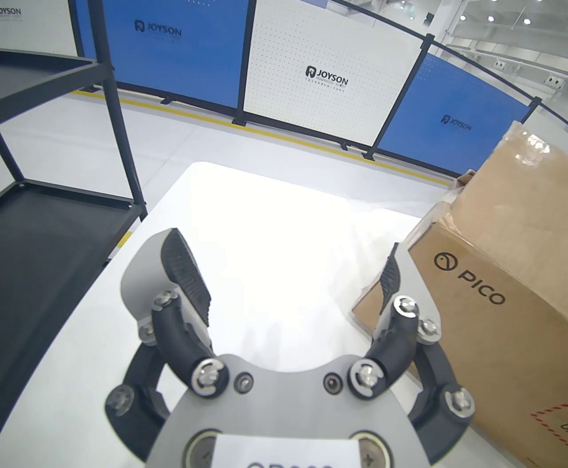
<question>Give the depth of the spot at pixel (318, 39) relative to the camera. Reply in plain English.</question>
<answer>The spot at pixel (318, 39) is at a depth of 1.70 meters.</answer>
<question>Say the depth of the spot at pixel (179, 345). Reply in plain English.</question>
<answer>The estimated depth of the spot at pixel (179, 345) from the camera is 0.07 meters.</answer>
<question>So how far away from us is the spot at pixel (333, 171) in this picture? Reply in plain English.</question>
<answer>Looking through the camera, the spot at pixel (333, 171) is about 1.99 meters away.</answer>
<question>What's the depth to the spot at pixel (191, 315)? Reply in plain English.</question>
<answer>Along the camera's viewing axis, the spot at pixel (191, 315) is 0.09 meters out.</answer>
